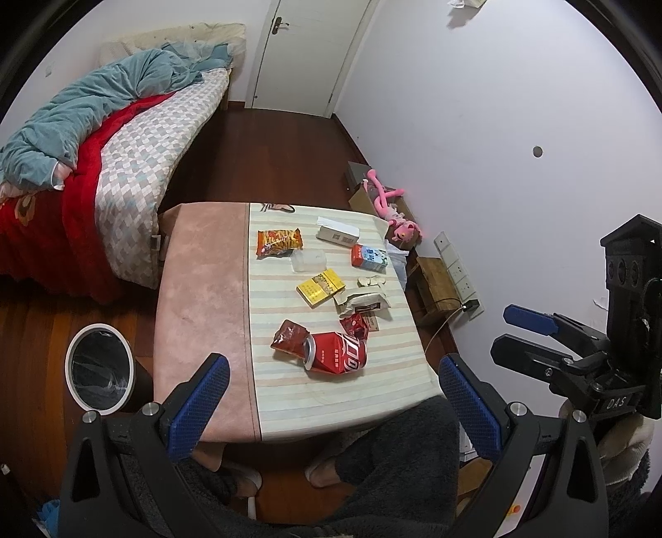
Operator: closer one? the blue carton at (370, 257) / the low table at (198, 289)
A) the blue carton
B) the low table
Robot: B
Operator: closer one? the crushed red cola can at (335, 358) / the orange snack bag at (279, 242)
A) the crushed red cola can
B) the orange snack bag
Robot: A
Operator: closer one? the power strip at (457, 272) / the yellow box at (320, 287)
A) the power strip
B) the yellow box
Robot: B
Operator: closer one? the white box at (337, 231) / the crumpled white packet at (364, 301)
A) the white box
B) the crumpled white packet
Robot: B
